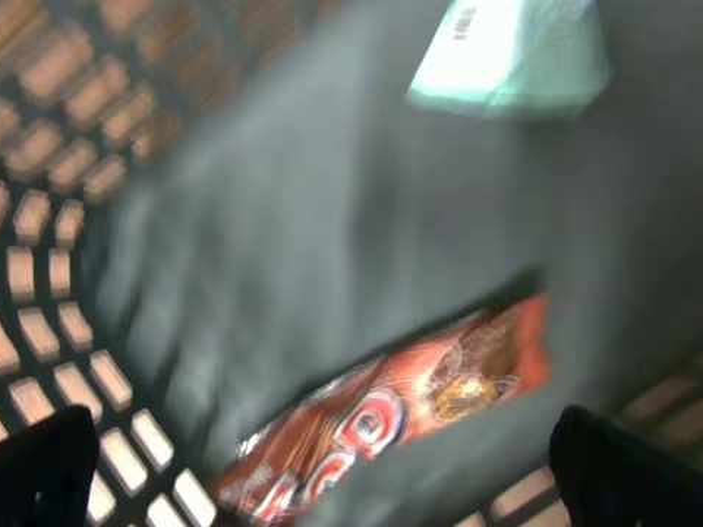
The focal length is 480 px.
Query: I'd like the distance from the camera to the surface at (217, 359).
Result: Looks like 24.6 cm.
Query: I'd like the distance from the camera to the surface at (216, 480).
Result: Looks like 21.6 cm.
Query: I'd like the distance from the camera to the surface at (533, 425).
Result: Looks like 23.3 cm.
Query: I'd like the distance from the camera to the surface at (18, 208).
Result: Looks like 19.4 cm.
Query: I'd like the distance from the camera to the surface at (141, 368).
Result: Looks like 24.1 cm.
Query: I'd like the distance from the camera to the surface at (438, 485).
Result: Looks like 23.6 cm.
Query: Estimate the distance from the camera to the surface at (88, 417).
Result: Around 9.2 cm.
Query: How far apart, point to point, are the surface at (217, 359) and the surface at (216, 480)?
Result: Roughly 5.9 cm in a straight line.
